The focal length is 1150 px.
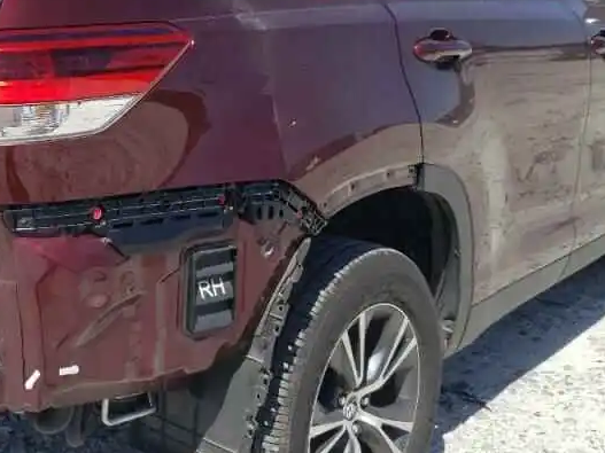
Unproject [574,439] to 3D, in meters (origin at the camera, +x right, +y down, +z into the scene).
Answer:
(0.89, 0.70, 4.04)

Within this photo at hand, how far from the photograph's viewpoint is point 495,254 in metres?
3.69

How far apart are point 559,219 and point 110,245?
214 centimetres

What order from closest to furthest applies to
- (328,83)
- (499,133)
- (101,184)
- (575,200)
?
(101,184), (328,83), (499,133), (575,200)

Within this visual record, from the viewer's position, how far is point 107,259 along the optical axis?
236 cm

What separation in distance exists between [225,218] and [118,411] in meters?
0.52

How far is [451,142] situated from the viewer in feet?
10.8

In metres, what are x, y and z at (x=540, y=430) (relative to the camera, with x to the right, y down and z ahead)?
(0.79, 0.69, 4.09)

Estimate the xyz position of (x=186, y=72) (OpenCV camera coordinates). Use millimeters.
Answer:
(-245, -327, 2437)

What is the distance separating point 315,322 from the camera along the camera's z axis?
2828 millimetres

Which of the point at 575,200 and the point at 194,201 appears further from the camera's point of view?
the point at 575,200

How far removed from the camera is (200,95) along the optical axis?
246 cm

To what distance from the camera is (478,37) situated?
11.2 ft

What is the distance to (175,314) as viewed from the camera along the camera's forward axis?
8.16 feet

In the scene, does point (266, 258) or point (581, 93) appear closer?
point (266, 258)

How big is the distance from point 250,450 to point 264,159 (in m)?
0.71

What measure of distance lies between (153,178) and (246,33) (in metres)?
0.43

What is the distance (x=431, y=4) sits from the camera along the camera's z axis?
10.7 ft

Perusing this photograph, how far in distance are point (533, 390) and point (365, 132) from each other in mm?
1876

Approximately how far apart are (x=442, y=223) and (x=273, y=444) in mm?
950

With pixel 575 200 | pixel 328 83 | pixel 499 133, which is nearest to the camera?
pixel 328 83

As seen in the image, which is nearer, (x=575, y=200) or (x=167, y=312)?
(x=167, y=312)

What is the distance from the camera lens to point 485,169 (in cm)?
350
